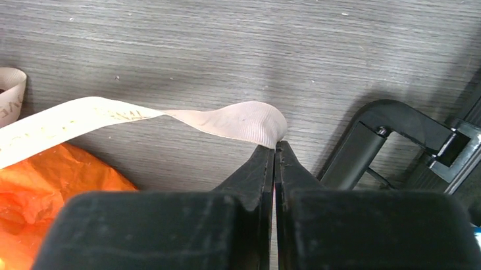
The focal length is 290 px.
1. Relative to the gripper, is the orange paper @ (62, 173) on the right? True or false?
false
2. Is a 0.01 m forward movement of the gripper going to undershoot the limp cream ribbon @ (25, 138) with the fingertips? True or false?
true
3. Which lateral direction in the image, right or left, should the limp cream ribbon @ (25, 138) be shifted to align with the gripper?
right
